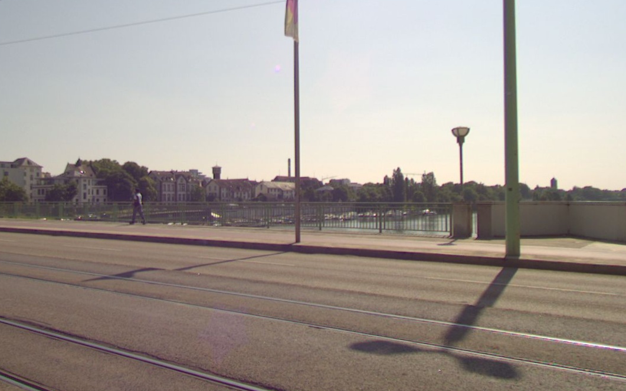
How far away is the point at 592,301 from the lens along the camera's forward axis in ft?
30.0

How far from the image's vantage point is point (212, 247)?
1847cm

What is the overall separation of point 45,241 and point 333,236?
10.5 m

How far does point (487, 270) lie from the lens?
13.3m

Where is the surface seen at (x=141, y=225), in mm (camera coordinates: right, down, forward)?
(-8246, 1420, 27565)

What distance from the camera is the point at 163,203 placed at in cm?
2740

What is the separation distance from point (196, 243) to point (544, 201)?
1105 cm

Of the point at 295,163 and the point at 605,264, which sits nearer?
the point at 605,264

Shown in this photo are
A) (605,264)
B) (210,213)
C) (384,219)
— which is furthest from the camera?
(210,213)

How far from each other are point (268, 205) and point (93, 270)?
1375cm

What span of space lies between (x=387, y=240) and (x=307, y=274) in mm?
7881

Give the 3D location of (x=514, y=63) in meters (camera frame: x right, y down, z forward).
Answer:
(4.62, -2.99, 14.59)

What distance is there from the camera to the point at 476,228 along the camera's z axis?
1961 cm

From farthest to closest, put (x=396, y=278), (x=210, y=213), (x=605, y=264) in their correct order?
1. (x=210, y=213)
2. (x=605, y=264)
3. (x=396, y=278)

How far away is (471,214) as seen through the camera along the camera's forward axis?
19.9 meters

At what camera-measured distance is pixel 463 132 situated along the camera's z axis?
65.0ft

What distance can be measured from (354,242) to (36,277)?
10.1 meters

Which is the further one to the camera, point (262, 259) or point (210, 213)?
point (210, 213)

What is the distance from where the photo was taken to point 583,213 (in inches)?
762

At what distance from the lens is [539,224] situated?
1975cm

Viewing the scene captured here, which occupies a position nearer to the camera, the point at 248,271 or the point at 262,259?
the point at 248,271

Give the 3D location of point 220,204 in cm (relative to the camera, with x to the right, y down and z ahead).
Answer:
(-402, 39, 2541)

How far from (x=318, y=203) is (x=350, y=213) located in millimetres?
1353
